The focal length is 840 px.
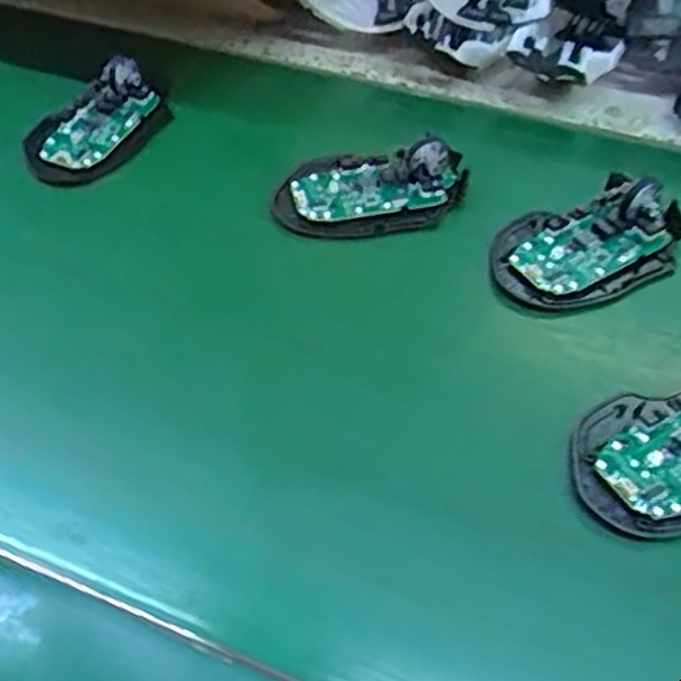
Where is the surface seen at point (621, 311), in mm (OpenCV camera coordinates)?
(150, -15, 451)

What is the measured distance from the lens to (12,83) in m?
0.59

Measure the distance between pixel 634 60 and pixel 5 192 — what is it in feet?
1.39

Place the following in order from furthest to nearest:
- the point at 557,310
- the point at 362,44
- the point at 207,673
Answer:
1. the point at 362,44
2. the point at 557,310
3. the point at 207,673

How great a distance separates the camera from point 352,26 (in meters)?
0.61

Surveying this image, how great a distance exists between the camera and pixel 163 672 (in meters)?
0.33

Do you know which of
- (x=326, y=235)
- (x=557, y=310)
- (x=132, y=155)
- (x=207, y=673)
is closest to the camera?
(x=207, y=673)

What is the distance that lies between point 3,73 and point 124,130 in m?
0.12

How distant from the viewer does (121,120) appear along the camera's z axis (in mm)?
566

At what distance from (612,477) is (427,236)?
0.18 m

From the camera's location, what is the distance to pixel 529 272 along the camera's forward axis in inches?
18.03

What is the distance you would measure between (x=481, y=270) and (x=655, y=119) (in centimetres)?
18.4

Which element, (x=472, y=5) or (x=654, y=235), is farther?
(x=472, y=5)

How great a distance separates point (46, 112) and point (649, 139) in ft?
1.31

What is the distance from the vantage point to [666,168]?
530 millimetres

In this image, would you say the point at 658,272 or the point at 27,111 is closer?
the point at 658,272

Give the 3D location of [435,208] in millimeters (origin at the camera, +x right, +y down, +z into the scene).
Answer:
(56, -78, 502)

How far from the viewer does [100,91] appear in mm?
578

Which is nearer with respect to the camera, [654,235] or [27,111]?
[654,235]

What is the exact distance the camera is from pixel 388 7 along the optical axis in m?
0.60

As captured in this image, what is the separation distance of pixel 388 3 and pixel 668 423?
36.4 cm

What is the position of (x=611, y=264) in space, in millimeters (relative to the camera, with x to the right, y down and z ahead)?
(147, -41, 461)

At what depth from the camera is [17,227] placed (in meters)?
0.51
